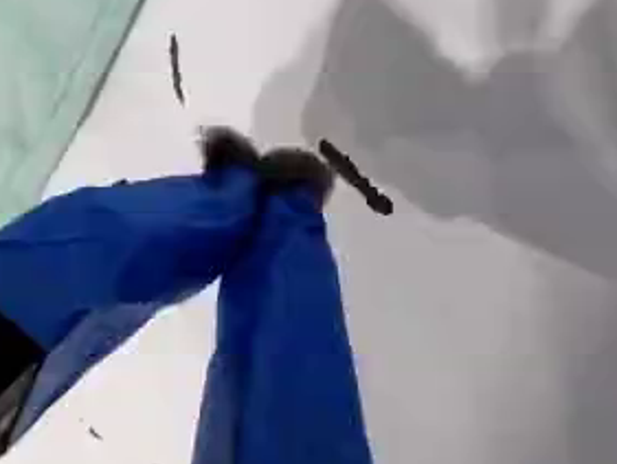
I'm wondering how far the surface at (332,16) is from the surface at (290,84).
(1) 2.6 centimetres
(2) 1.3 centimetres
2

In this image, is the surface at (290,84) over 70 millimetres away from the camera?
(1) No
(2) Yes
2

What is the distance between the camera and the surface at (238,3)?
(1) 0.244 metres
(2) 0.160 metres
2

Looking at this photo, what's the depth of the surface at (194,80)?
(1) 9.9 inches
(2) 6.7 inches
2

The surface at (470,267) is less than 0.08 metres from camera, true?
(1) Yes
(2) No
2

